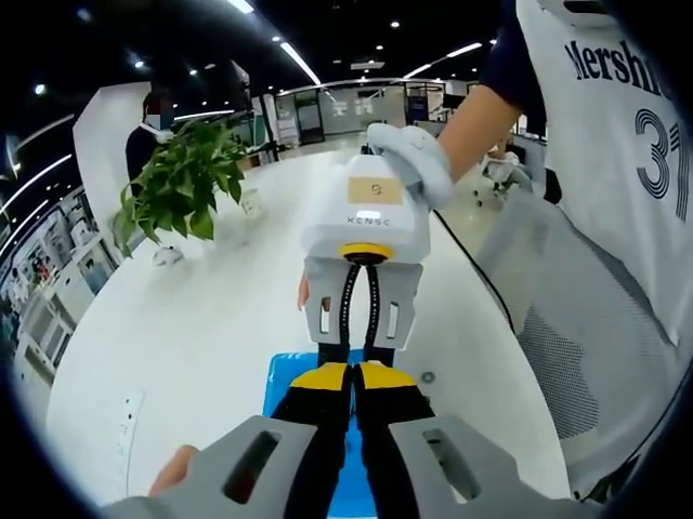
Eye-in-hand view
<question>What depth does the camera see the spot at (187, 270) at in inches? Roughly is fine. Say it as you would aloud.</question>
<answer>nineteen inches</answer>
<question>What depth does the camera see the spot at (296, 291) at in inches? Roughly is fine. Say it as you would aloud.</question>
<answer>fifteen inches</answer>
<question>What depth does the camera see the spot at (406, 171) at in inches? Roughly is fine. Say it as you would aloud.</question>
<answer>four inches</answer>
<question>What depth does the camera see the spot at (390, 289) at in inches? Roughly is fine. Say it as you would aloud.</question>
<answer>six inches</answer>
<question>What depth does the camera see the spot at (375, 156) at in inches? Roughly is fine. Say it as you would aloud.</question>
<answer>four inches</answer>
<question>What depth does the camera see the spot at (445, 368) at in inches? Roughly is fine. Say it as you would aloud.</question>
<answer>nine inches</answer>
